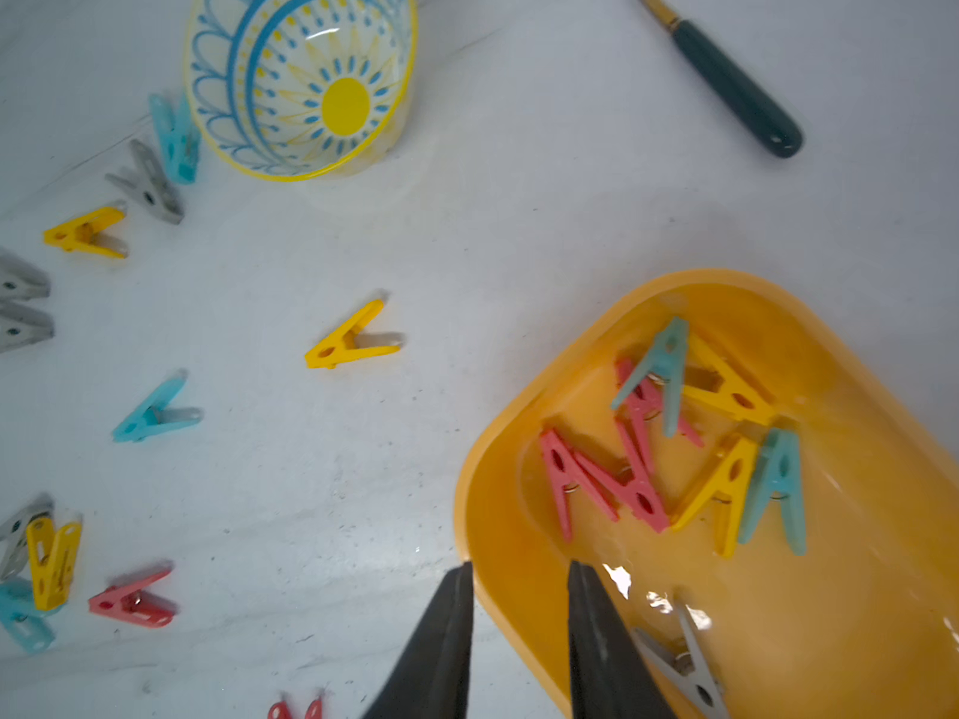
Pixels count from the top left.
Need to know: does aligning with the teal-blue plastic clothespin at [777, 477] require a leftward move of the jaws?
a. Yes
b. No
b. No
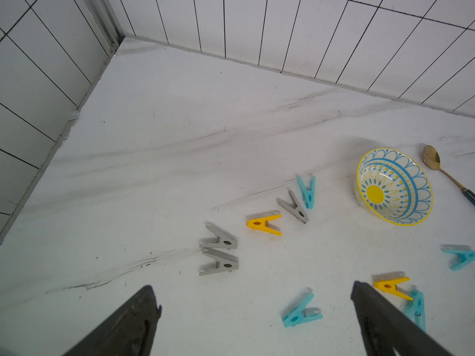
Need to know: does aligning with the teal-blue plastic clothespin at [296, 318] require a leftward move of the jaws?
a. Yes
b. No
b. No
